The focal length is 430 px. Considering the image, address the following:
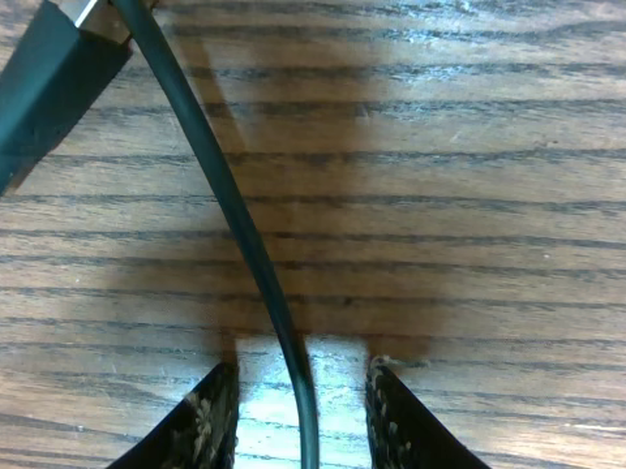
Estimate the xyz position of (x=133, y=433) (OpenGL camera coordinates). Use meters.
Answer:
(-0.043, -0.048, -0.101)

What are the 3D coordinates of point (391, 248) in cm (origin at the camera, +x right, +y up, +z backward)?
(1.6, -0.3, -8.7)

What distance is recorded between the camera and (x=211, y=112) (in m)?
0.079

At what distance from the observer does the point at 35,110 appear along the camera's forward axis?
6.6 centimetres

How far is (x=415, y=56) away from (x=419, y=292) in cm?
4.7

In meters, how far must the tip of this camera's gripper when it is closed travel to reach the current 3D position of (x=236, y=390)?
0.015

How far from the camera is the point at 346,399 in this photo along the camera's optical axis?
0.323 ft

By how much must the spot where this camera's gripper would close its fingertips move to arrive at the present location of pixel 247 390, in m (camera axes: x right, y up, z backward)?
(-0.013, -0.002, -0.002)

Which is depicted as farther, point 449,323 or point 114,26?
point 449,323

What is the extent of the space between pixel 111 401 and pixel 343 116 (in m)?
0.083

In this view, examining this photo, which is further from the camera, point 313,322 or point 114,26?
point 313,322

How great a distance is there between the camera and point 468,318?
0.093 m

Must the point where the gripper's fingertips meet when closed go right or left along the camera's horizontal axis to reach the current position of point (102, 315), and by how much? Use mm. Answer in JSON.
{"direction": "left", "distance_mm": 44}

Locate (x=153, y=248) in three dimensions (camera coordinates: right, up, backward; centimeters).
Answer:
(-3.3, -0.3, -8.7)

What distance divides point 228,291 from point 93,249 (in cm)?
2.9

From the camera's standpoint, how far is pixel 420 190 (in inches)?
3.31

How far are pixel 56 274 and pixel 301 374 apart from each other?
5.7 centimetres

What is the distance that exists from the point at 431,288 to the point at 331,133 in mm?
39

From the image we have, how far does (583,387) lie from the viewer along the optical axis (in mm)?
98

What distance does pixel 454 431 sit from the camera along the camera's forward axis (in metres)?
0.102

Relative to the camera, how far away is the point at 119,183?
0.272 ft

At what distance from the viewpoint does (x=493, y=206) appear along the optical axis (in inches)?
3.35

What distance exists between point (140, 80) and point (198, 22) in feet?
0.049
